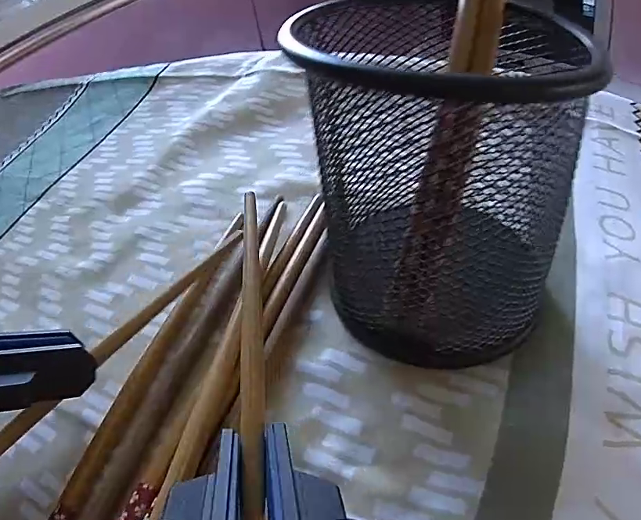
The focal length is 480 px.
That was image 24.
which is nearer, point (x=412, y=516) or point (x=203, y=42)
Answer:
Point (x=412, y=516)
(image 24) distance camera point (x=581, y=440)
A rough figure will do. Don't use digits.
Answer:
Thirteen centimetres
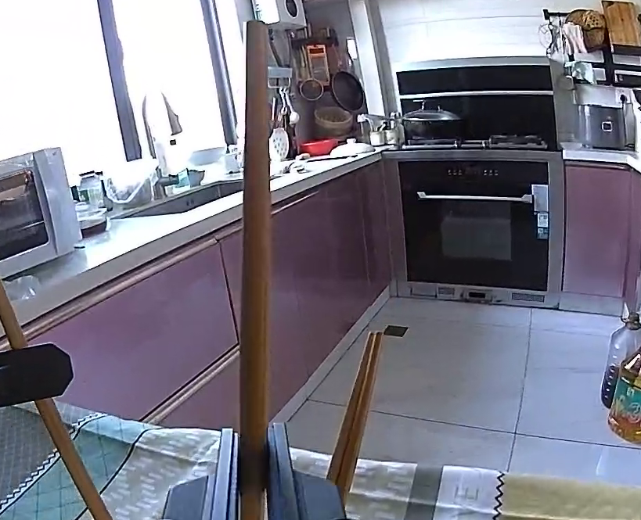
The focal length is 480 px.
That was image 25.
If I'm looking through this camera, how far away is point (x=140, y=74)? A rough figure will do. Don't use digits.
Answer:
One hundred eighty-six centimetres
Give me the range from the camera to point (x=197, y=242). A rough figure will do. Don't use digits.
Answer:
One hundred fifteen centimetres
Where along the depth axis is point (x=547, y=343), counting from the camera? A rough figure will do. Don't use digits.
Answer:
One hundred ninety-three centimetres
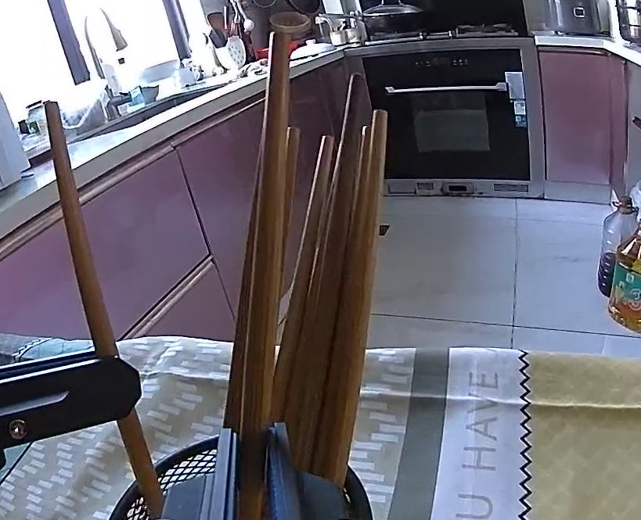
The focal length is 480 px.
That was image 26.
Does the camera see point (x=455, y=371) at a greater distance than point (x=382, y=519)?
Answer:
Yes
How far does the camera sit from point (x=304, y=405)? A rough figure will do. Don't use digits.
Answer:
Thirteen centimetres
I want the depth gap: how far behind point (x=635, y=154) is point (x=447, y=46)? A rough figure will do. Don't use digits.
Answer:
Forty-one centimetres
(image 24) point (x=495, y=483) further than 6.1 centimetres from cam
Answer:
Yes
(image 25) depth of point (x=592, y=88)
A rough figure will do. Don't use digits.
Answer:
Two hundred twenty-two centimetres
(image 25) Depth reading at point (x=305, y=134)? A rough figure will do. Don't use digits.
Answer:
Two hundred sixty-five centimetres
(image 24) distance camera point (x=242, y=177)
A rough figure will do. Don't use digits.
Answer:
Twenty-four centimetres
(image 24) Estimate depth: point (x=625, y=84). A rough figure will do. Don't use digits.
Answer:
One hundred eighty-three centimetres
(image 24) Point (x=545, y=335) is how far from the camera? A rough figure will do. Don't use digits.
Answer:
Sixteen centimetres
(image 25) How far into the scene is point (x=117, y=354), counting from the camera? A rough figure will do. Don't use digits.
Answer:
Ninety-one centimetres
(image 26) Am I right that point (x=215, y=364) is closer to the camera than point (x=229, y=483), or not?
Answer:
No
